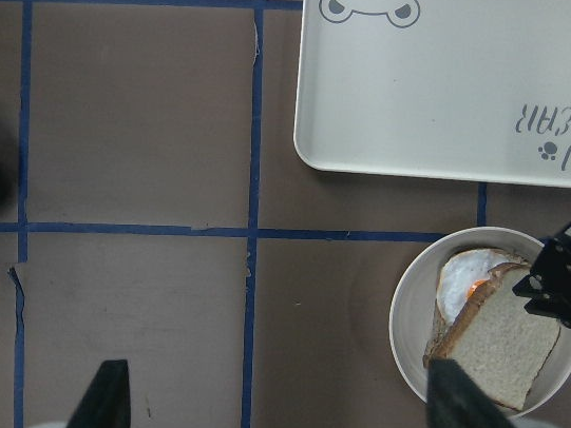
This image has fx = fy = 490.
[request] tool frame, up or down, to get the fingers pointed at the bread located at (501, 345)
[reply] Move down.
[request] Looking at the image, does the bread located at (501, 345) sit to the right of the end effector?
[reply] Yes
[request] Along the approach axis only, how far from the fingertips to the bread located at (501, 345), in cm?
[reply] Something like 30.5 centimetres.
